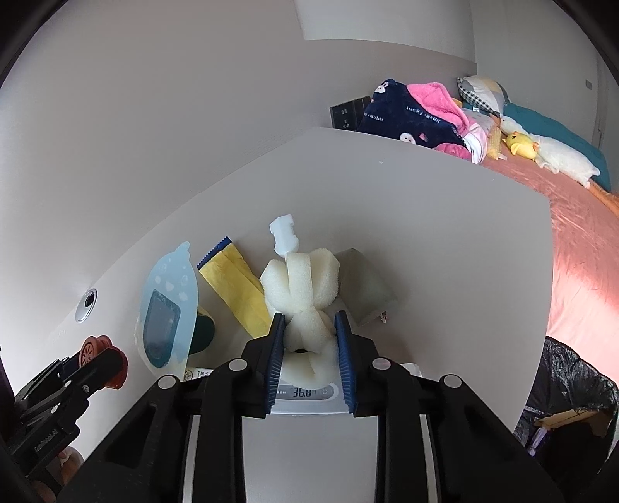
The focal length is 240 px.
the spot at (161,146) distance from lens = 28.0 cm
lens-to-spot at (454,321) distance = 15.6 cm
depth reading for the spot at (426,203) = 25.1 cm
the spot at (211,173) distance from viewpoint = 36.9 cm
the spot at (369,378) vs the spot at (305,319) nearer = the spot at (369,378)
the spot at (290,213) distance to camera = 27.9 cm
